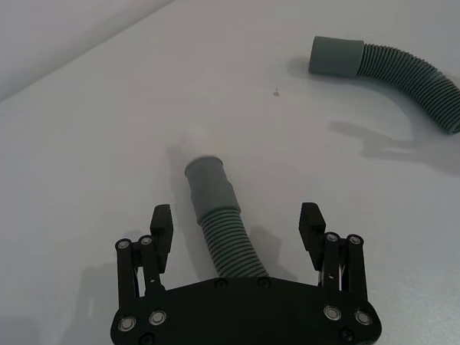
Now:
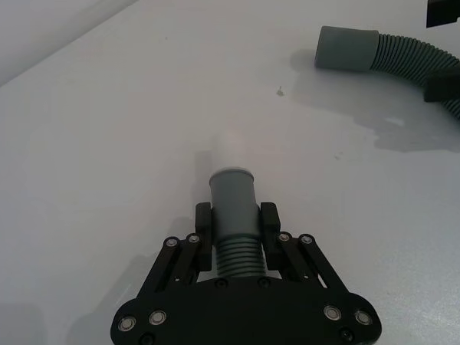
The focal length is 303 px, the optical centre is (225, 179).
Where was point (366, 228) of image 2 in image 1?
[345, 209]
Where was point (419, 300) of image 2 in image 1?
[389, 271]
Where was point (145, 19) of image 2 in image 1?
[160, 29]
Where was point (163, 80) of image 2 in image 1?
[173, 81]
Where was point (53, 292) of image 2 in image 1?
[74, 249]
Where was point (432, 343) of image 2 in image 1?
[397, 306]
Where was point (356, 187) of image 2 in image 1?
[339, 175]
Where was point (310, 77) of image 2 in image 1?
[304, 81]
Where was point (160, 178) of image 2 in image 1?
[167, 161]
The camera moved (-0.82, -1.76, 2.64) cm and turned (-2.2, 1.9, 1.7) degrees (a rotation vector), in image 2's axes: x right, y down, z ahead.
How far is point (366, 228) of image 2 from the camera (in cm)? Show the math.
Same point in image 1: (345, 209)
Lens distortion: small
With the camera's turn undone = (345, 209) rotated by (2.2, -1.9, -1.7) degrees = (334, 194)
Parallax in y = 194 - 228 = -34 px
Pixels from centre = 194 - 179 = 15 px
Depth = (focal length * move down - pixels from centre * move ahead) / parallax = (303 * (-1.76) - 15 * 2.64) / (-34) = (-533.28 - 39.6) / (-34) = -572.88 / (-34) = 16.8 cm
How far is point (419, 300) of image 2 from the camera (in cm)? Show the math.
Same point in image 1: (389, 271)
Lens distortion: small
With the camera's turn undone = (389, 271) rotated by (2.2, -1.9, -1.7) degrees = (377, 252)
Parallax in y = 252 - 300 = -48 px
Pixels from centre = 252 - 179 = 73 px
Depth = (focal length * move down - pixels from centre * move ahead) / parallax = (303 * (-1.76) - 73 * 2.64) / (-48) = (-533.28 - 192.72) / (-48) = -726 / (-48) = 15.1 cm
